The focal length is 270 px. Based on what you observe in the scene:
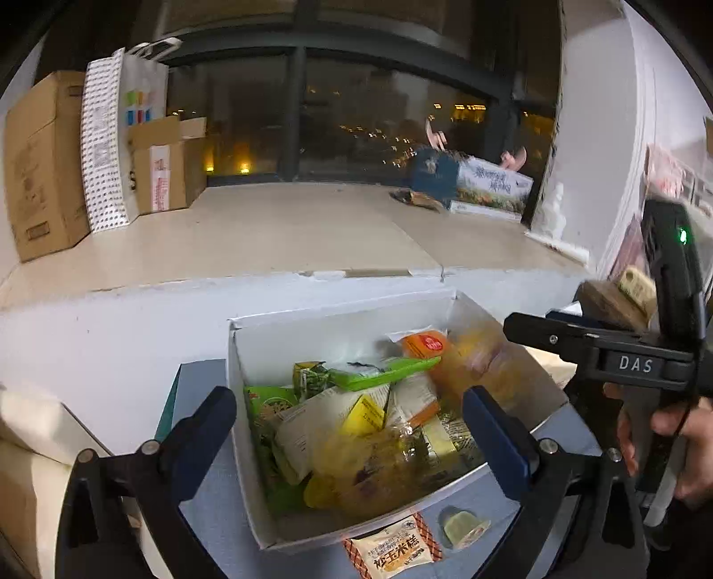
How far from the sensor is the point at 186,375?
0.32m

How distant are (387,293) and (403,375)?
0.16 metres

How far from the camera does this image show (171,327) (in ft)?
0.97

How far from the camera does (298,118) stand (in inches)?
24.30

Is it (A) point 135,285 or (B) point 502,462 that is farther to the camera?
(A) point 135,285

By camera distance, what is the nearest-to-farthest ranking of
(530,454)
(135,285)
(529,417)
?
(530,454) < (529,417) < (135,285)

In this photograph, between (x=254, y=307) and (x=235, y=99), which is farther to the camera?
(x=235, y=99)

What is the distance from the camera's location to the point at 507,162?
649 mm

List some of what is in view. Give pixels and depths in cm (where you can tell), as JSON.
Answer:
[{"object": "rice cake packet", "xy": [392, 552]}, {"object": "blurred yellowish jelly cup", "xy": [321, 490], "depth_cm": 18.5}, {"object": "paper bag", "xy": [107, 152]}, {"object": "white snack box", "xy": [250, 450]}]

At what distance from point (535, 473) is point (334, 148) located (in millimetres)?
853

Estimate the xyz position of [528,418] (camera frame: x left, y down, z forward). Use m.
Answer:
(-0.186, 0.116, 0.229)

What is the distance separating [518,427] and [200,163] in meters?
0.77

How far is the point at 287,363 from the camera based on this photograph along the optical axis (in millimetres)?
302

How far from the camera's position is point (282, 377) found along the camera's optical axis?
0.31m

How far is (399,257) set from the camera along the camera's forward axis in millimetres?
375

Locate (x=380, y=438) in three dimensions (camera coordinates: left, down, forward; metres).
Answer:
(-0.026, 0.119, 0.230)

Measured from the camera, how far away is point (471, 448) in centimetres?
21.1

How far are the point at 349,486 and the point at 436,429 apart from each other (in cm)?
9.5
